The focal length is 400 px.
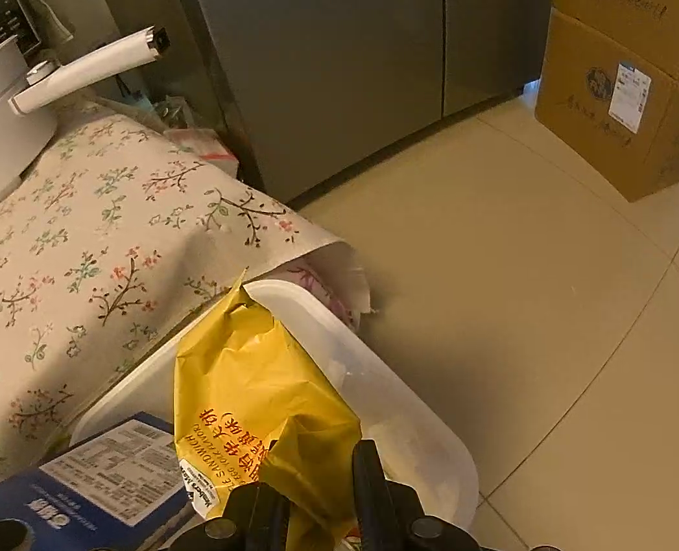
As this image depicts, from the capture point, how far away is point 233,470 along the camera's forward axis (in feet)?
0.387

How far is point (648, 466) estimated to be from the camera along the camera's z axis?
1.254 feet

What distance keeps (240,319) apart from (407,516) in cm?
8.5

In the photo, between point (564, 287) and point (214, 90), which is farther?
point (564, 287)

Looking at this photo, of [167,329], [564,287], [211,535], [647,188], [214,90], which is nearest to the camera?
[211,535]

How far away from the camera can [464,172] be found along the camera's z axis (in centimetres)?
72.7

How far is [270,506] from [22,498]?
0.171m

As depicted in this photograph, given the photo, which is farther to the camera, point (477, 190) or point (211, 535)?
point (477, 190)

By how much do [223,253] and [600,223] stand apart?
676 mm

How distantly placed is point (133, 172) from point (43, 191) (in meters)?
0.145

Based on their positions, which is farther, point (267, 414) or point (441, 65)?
point (441, 65)

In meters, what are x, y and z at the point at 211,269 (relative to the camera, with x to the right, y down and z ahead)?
(-0.093, -0.006, 0.283)

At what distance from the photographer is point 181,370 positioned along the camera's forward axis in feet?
0.427

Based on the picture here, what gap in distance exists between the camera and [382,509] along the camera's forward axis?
0.251 feet

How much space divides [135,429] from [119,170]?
0.793 feet

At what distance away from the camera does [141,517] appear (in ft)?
0.509

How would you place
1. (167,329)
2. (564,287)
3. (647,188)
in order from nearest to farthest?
(167,329), (564,287), (647,188)

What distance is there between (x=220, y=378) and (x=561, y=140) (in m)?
0.927

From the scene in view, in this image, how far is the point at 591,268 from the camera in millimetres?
577

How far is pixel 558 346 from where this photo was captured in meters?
0.505

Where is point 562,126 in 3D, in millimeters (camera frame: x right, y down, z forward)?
(499, -362, 763)

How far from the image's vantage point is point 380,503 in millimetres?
79

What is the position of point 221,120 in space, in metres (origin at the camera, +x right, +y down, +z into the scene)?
(-0.172, -0.240, 0.554)
